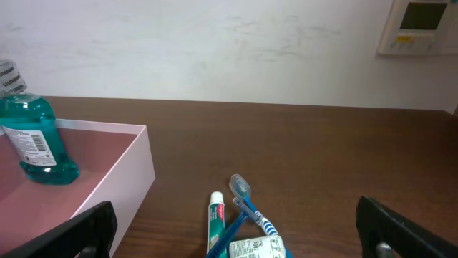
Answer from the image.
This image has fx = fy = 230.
Which way across the photo must the toothpaste tube at <217, 221> be dragged so that it reaches the teal bottle at <27, 117>? Choose right or left.
1. right
2. left
Answer:
2
In this photo, is the gripper on the right or the left side of the blue toothbrush at <239, 186>?
1. left
2. right
Answer:
1
On screen, relative to the teal bottle at <27, 117>, is the toothpaste tube at <217, 221> up or down?
1. up
2. down
Answer:
2
Considering only the image's vertical axis, to reach the blue toothbrush at <239, 186>, which way does the teal bottle at <27, 117> need to move?
1. down
2. up
Answer:
1
